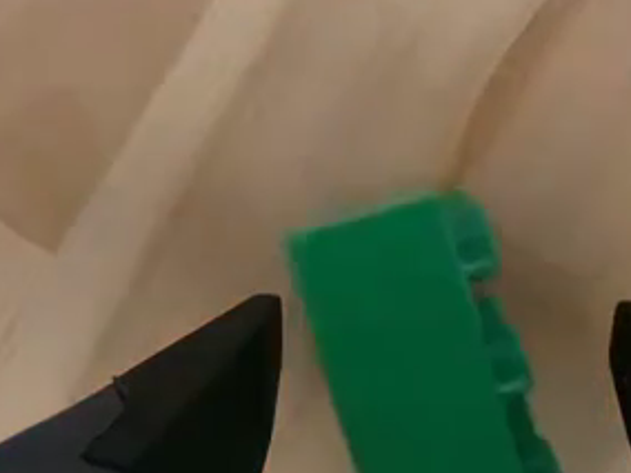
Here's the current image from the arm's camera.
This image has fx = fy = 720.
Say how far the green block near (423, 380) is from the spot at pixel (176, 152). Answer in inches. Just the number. 2.1
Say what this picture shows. It shows a close-up of a green studded block between black gripper fingers, against a blurry tan background.
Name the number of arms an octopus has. An octopus has eight arms.
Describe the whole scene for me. A green toy-style block with studs along its right side sits between two black gripper fingers, and it runs off the bottom of the photo. Behind it is a blurry, pale tan surface with lighter and darker streaks.
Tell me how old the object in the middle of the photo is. I can't tell its age from a photo.
